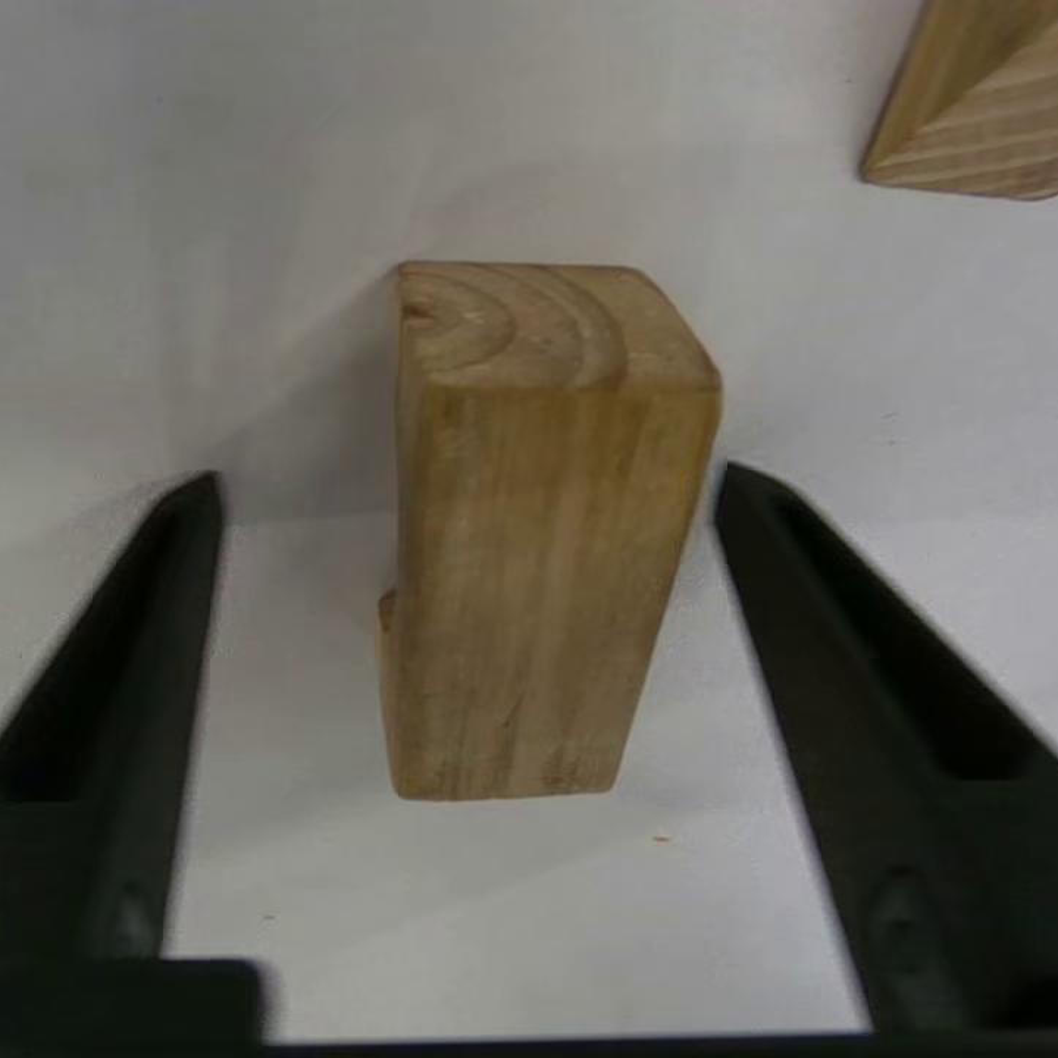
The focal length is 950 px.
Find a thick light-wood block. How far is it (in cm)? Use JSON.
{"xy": [557, 376], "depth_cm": 8.8}
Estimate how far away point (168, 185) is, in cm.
10.0
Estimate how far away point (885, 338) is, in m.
0.12
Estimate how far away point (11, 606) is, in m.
0.13
